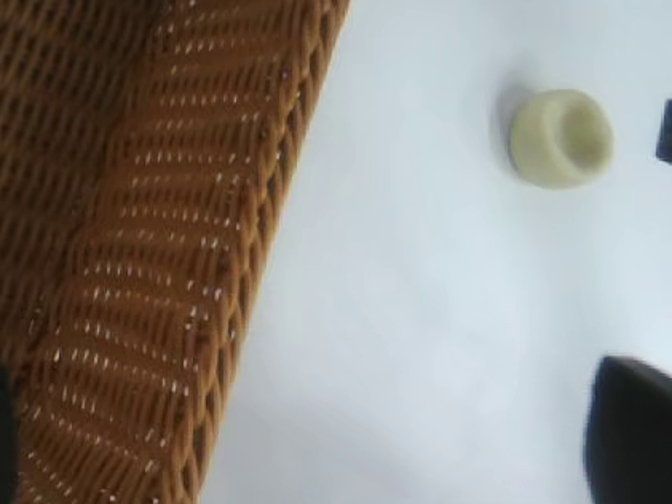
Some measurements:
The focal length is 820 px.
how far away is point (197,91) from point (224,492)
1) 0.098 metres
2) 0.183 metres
2
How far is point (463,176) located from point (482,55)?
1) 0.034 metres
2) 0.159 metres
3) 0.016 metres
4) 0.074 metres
4
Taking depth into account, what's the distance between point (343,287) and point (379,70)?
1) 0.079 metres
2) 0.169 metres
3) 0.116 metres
3
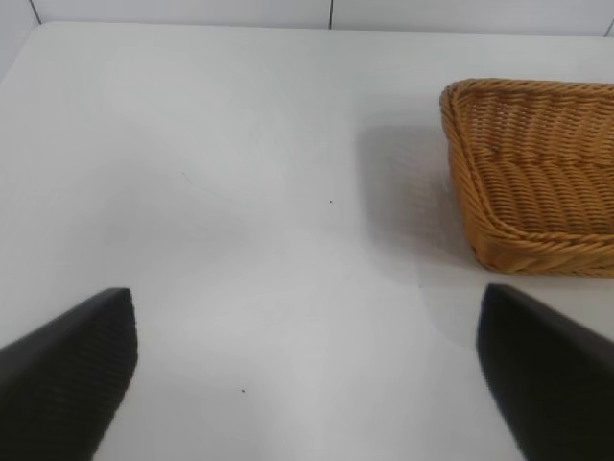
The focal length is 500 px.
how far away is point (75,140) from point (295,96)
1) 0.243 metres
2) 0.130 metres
1
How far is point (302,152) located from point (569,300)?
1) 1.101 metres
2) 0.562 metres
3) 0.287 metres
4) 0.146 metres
3
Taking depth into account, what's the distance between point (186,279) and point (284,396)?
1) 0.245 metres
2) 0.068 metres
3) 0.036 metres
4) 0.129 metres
4
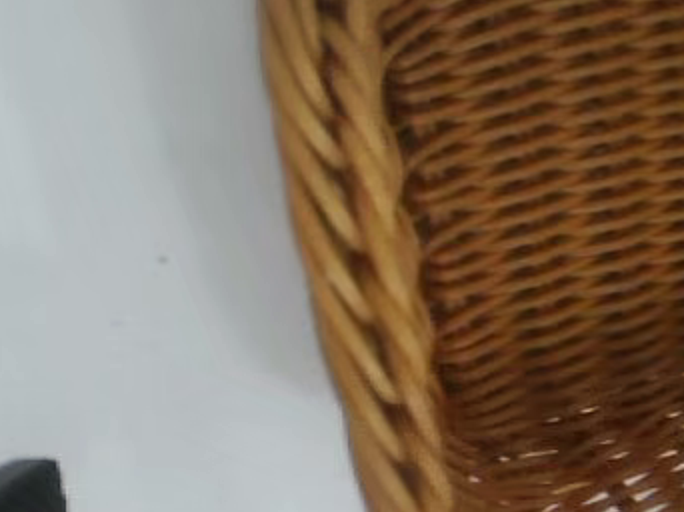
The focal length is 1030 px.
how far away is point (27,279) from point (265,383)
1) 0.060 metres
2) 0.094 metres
1
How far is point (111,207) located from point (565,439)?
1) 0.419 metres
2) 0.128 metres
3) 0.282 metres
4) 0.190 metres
2
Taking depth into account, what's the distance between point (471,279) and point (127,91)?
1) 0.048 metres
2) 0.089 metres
2
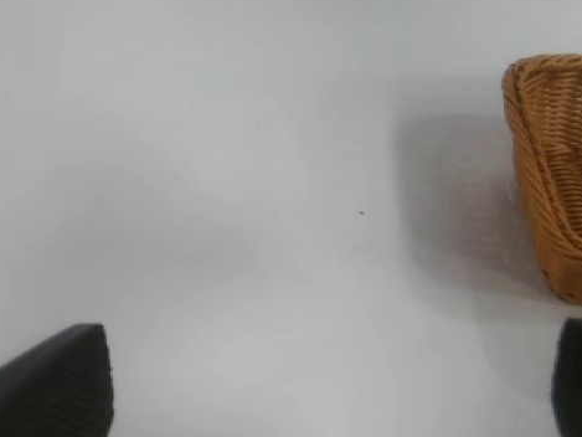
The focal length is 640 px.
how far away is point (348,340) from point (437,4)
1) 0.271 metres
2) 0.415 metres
2
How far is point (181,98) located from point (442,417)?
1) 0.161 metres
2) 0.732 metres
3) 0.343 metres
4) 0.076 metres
3
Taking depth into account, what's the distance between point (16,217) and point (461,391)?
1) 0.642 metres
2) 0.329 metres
2
